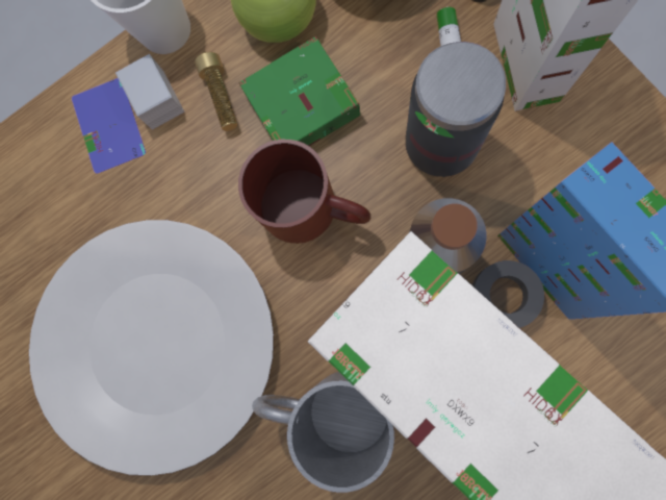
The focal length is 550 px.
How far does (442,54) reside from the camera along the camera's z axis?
1.287 feet

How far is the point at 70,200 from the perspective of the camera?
0.537m

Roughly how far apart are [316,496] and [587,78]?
1.467 ft

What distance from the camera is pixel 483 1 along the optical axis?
530mm

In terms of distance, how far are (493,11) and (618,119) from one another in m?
0.154

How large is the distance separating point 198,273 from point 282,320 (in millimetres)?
89

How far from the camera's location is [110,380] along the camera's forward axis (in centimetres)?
50.3

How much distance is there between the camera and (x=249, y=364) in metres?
0.485

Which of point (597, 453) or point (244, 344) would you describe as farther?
point (244, 344)

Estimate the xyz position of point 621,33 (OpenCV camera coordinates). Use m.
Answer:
(0.761, -0.569, 1.459)

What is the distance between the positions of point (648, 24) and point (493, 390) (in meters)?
1.615

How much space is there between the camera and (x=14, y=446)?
0.506 meters

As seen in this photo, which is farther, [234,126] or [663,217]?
[234,126]

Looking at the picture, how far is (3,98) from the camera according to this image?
158.6 cm

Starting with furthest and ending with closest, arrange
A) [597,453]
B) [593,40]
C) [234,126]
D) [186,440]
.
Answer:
[234,126]
[186,440]
[593,40]
[597,453]

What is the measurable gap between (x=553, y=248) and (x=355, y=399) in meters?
0.208

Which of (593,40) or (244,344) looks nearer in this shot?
(593,40)

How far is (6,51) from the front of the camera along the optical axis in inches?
63.31

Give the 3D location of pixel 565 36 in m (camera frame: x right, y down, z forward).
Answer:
(0.162, -0.148, 0.386)

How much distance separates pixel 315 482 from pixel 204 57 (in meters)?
0.384

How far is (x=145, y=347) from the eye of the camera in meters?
0.505

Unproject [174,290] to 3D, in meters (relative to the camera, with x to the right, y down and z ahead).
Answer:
(-0.146, 0.037, 0.511)

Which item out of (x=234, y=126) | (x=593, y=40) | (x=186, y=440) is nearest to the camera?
(x=593, y=40)
